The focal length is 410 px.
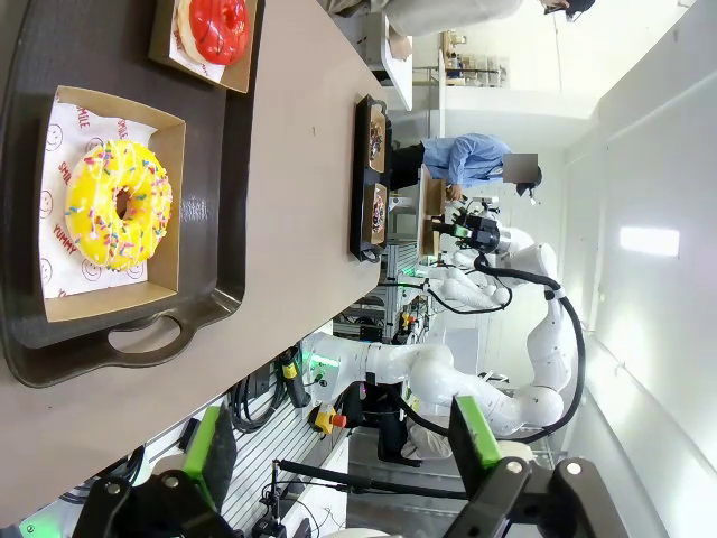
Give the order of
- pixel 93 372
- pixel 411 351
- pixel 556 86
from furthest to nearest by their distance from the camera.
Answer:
pixel 556 86
pixel 411 351
pixel 93 372

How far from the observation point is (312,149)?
2.211 feet

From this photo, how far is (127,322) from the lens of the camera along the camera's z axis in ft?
0.998

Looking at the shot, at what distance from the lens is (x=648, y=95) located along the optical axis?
8.560 ft

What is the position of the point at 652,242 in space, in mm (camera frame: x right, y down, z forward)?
(2479, -284, 2690)

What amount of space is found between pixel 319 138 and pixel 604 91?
4.413m

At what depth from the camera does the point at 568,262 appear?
4536 mm

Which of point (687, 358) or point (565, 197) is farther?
point (565, 197)

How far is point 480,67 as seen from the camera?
420.1 centimetres

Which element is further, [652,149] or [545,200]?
[545,200]

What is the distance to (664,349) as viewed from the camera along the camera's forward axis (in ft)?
7.780

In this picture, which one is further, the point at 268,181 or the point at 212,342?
the point at 268,181

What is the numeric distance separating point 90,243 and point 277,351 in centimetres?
40.3

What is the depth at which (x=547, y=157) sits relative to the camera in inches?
174.87

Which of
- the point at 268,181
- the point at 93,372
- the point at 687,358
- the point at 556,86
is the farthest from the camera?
the point at 556,86

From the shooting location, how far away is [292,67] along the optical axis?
567 mm

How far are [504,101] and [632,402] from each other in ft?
10.853

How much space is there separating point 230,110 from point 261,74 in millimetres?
112

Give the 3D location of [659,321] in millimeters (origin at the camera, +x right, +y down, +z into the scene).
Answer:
(2397, 341, 2510)

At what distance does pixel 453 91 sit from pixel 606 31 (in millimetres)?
2043

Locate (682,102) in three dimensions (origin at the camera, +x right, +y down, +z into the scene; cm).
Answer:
(248.4, -130.7, 209.5)

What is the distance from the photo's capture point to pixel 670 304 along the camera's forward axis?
7.782 feet

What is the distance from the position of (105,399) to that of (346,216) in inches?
26.56
